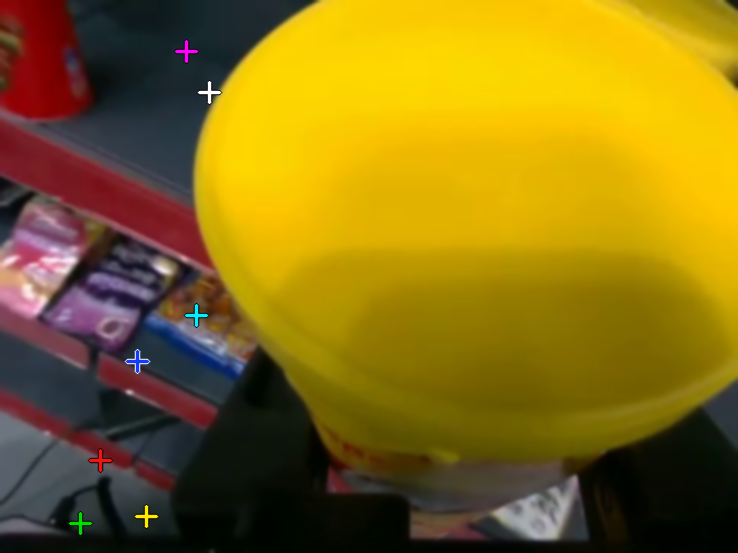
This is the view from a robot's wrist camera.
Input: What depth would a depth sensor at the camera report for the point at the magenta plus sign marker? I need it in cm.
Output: Around 43.8 cm.
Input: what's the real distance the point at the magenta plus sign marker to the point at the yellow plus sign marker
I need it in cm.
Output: Around 89.8 cm.
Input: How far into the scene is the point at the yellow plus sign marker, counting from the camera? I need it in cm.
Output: Around 99.2 cm.
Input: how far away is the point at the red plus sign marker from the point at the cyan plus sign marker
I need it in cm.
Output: Around 51.1 cm.
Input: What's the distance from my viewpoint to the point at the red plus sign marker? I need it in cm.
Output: Around 101.7 cm.
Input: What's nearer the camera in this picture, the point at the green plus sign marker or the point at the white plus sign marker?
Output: The point at the white plus sign marker.
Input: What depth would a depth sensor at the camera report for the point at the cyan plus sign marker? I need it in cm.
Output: Around 71.8 cm.
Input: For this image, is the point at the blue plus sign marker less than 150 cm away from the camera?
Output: Yes.
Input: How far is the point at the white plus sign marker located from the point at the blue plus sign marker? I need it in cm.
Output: Around 43.1 cm.
